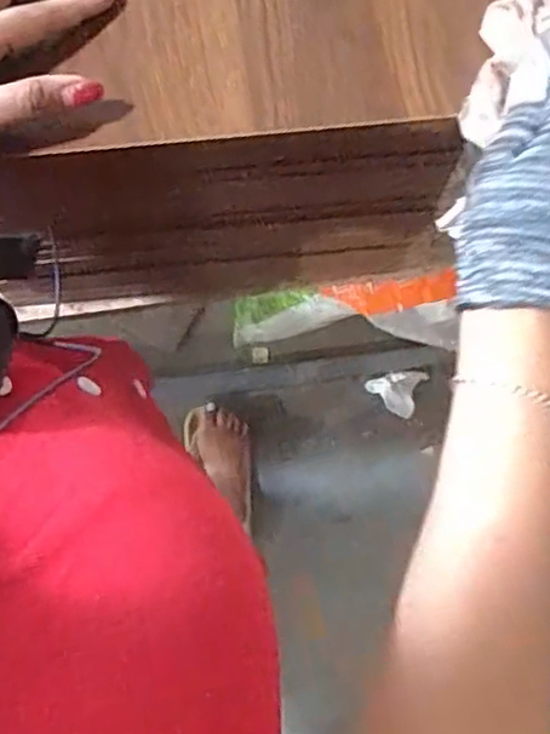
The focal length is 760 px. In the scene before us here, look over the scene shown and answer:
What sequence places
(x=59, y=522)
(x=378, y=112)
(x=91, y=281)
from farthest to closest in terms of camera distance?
(x=91, y=281), (x=378, y=112), (x=59, y=522)

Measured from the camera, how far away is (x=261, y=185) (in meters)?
0.478

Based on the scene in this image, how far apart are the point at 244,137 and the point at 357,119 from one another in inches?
2.34

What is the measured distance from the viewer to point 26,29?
361 mm

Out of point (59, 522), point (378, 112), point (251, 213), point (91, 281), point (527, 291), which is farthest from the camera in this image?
point (91, 281)

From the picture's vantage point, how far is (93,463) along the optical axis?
0.264 m

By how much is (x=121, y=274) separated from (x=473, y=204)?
0.316 meters

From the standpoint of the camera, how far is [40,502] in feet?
0.799

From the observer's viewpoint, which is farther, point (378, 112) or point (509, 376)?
point (378, 112)

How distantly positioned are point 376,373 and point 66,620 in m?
1.311

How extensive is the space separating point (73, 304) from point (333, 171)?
267 millimetres

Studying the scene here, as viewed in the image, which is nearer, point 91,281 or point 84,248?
point 84,248

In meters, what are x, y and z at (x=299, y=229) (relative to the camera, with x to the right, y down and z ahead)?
(0.017, -0.104, 0.559)

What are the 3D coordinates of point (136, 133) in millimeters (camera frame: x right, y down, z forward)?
(-71, -119, 372)

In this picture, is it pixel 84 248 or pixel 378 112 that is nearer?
pixel 378 112

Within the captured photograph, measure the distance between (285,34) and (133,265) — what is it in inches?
9.30

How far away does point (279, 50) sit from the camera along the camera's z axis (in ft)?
1.301

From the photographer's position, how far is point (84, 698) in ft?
0.692

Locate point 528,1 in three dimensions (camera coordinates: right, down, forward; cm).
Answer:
(13.1, -19.0, 38.8)

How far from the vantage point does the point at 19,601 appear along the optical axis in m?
0.219

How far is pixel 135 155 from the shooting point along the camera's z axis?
383 mm

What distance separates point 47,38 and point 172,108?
0.077 m

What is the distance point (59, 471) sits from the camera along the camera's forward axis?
255 mm
